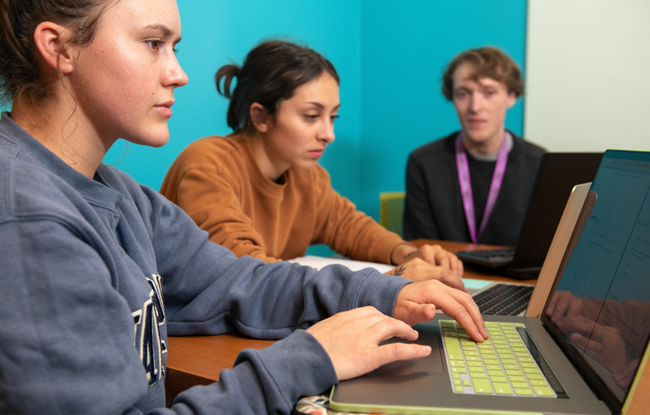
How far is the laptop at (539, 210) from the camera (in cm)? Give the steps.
Opposite edges: (598, 152), (490, 273)
Real size ≈ 35.6 cm
Size in the image = √((598 - 490)² + (273 - 152)²) = 162 px
Focal length ≈ 540 px
Depth = focal length · real size / size in the image = 540 · 35.6 / 162 = 118.7 cm
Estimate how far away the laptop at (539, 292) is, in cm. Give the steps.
Opposite edges: (591, 182), (477, 304)
Real size ≈ 26.5 cm
Size in the image = √((591 - 477)² + (304 - 182)²) = 167 px
Depth = focal length · real size / size in the image = 540 · 26.5 / 167 = 85.7 cm
